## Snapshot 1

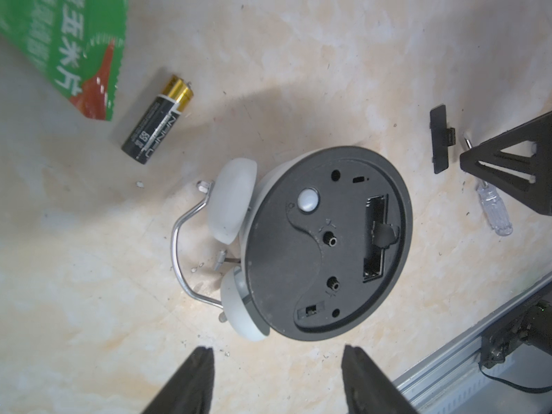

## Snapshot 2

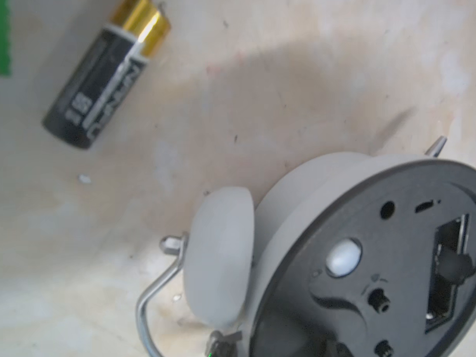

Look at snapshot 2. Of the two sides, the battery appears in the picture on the left.
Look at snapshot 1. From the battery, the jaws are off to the right as seen in the photo.
